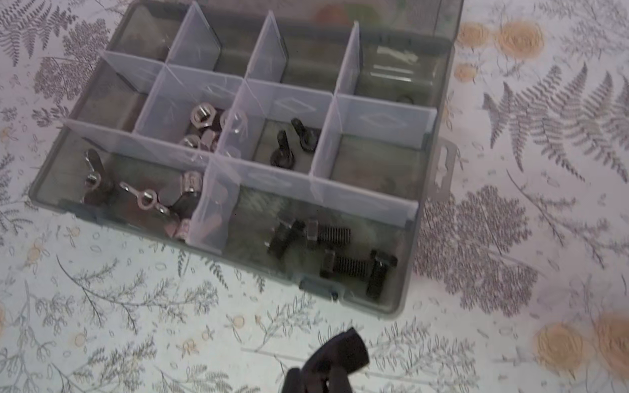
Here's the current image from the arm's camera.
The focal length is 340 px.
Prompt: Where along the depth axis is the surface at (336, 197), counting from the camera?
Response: The surface at (336, 197) is at a depth of 24.3 cm.

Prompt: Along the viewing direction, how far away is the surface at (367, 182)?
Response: In this image, the depth of the surface at (367, 182) is roughly 27.9 cm.

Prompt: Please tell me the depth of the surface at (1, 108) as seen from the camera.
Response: The distance between the lens and the surface at (1, 108) is 37.8 cm.

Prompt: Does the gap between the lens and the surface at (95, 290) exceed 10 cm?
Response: Yes

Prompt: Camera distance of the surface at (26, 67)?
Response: The camera is separated from the surface at (26, 67) by 39.3 cm.

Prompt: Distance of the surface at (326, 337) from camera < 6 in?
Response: No

